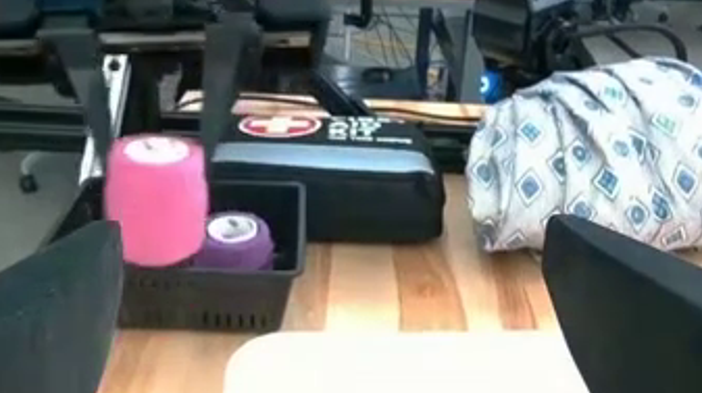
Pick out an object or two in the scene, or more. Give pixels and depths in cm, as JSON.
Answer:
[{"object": "purple roll", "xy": [238, 240], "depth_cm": 40.2}, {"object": "black tray", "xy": [248, 281], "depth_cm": 38.2}]

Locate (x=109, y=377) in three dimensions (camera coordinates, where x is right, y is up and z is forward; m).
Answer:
(-0.134, -0.100, 0.369)

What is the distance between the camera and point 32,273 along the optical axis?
8.1 cm

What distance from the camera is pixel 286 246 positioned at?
44.7 cm

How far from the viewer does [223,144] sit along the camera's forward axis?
1.648 feet

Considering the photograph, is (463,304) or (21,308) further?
(463,304)

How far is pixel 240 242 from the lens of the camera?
400 mm

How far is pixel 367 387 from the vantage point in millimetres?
300

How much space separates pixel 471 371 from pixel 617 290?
0.718ft

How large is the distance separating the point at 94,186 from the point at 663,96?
40.2cm

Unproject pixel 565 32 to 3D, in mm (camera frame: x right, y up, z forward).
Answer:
(177, 138, 571)

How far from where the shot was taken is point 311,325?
0.422 m

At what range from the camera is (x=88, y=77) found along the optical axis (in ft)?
1.056

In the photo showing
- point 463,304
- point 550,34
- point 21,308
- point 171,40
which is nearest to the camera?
point 21,308

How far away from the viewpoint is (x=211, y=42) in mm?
332

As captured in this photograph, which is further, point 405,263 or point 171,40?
point 405,263

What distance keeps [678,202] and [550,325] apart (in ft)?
0.384

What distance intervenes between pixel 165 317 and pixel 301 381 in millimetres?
136
